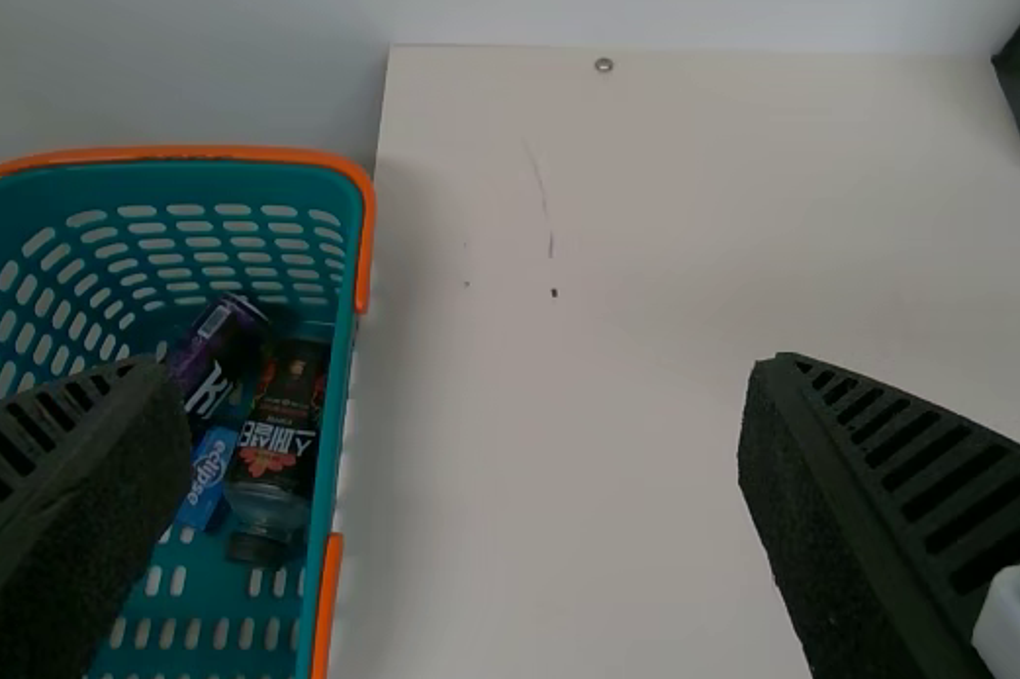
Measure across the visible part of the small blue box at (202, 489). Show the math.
True span ≈ 7.2 cm
Edges: (193, 526), (220, 428)
Span in pixels = √((220 - 193)² + (526 - 428)²) = 102 px
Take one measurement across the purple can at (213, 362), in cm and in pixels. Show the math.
True span ≈ 5.3 cm
Edges: (183, 337), (238, 384)
Span in pixels = √((238 - 183)² + (384 - 337)²) = 72 px
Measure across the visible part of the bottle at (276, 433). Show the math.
True span ≈ 15.6 cm
Edges: (256, 562), (292, 342)
Span in pixels = √((292 - 256)² + (562 - 342)²) = 223 px
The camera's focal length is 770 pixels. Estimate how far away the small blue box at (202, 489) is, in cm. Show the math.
Distance = focal length × true span / span in pixels = 770 × 7.2 / 102 = 54.4 cm
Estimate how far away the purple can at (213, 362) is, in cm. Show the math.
Distance = focal length × true span / span in pixels = 770 × 5.3 / 72 = 56.7 cm
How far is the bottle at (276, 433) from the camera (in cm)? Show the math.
Distance = focal length × true span / span in pixels = 770 × 15.6 / 223 = 53.9 cm
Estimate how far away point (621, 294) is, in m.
0.502
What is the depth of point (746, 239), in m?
0.522
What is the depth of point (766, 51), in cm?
60.1
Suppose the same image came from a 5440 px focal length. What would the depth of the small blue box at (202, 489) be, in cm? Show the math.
Distance = focal length × true span / span in pixels = 5440 × 7.2 / 102 = 384.0 cm
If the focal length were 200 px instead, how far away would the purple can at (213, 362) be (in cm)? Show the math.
Distance = focal length × true span / span in pixels = 200 × 5.3 / 72 = 14.7 cm
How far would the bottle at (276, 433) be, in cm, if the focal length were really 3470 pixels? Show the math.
Distance = focal length × true span / span in pixels = 3470 × 15.6 / 223 = 242.7 cm
